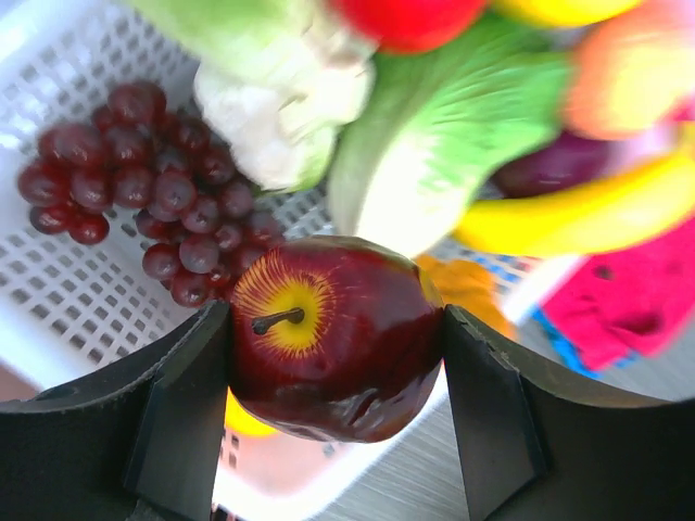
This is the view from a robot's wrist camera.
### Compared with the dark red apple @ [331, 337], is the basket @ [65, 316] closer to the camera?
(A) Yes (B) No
B

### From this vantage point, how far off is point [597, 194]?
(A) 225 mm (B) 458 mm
A

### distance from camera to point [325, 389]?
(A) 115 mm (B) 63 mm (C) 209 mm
A

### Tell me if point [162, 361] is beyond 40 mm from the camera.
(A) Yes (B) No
A

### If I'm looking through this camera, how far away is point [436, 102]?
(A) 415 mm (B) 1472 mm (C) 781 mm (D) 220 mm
D

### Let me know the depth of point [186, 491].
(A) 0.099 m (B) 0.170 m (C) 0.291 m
A

